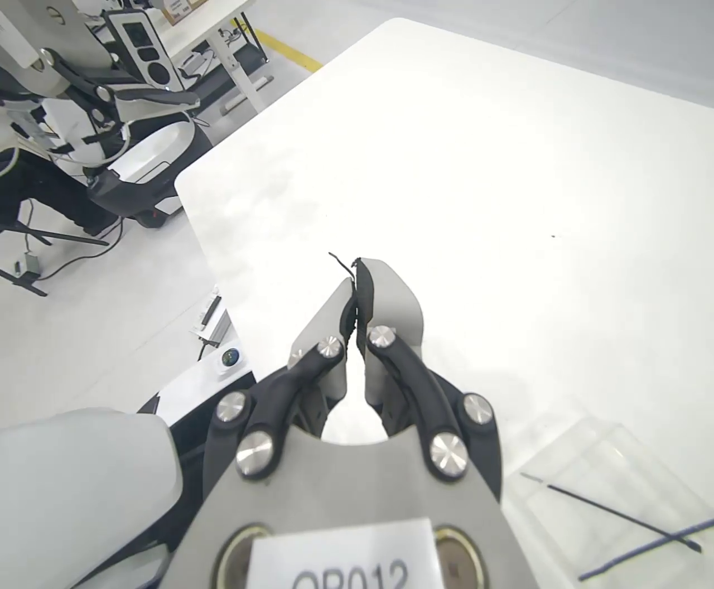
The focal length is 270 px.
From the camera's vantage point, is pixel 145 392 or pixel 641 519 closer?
pixel 641 519

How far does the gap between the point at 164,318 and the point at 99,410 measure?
3.792 feet

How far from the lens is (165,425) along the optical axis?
0.402 m

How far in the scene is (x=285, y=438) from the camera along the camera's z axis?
0.065m

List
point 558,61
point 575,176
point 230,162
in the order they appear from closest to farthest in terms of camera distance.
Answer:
1. point 575,176
2. point 230,162
3. point 558,61

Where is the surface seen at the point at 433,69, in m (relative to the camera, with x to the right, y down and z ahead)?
(0.120, -0.348, 0.419)

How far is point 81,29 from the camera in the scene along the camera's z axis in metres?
0.171

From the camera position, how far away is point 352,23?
1717 millimetres

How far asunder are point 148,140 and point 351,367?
1.807 meters

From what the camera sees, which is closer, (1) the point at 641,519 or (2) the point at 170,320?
(1) the point at 641,519

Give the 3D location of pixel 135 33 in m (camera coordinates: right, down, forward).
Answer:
(-0.214, -0.231, 0.232)

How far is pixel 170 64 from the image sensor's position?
0.253 metres

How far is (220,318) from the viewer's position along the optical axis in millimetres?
1110

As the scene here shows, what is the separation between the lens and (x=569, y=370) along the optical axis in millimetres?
221

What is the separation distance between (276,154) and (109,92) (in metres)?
0.290

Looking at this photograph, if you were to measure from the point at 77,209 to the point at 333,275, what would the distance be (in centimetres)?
229.8

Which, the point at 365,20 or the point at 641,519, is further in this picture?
the point at 365,20

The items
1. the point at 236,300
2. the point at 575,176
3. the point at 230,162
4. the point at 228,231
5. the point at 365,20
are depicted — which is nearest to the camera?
the point at 575,176

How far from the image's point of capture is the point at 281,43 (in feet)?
6.348

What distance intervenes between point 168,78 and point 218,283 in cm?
24.2

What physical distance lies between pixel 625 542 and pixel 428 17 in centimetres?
217.5

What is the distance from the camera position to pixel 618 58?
40.24 inches

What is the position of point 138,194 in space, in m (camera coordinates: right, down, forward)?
(-1.237, -0.468, 1.367)
